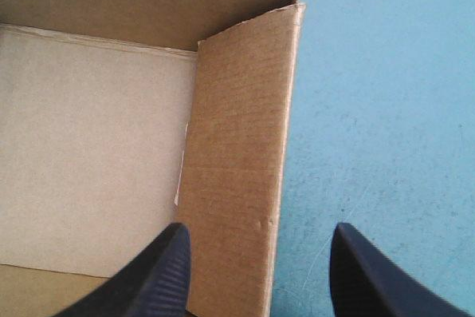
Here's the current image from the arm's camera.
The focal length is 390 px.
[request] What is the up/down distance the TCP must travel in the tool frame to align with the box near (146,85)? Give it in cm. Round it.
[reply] up 1 cm
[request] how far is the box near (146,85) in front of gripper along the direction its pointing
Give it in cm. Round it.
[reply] 20 cm
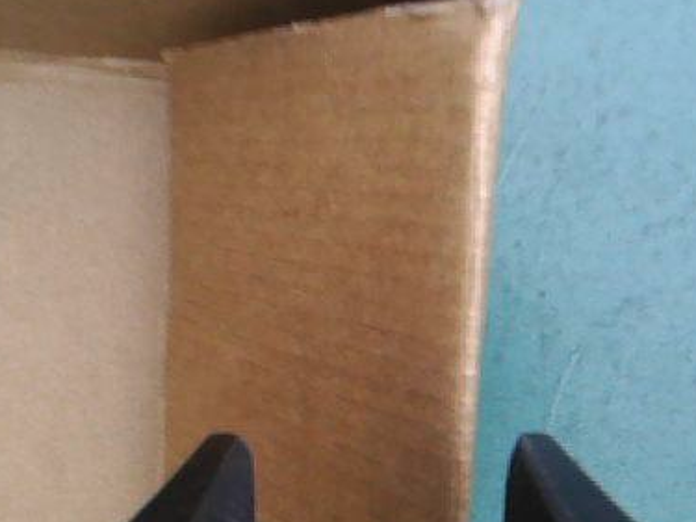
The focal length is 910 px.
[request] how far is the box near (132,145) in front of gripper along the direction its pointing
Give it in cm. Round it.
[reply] 13 cm
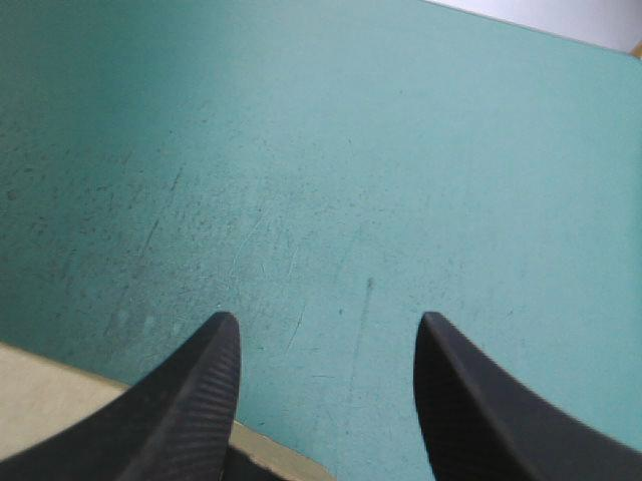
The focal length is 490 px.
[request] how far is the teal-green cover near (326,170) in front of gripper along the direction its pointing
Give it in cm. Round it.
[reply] 36 cm
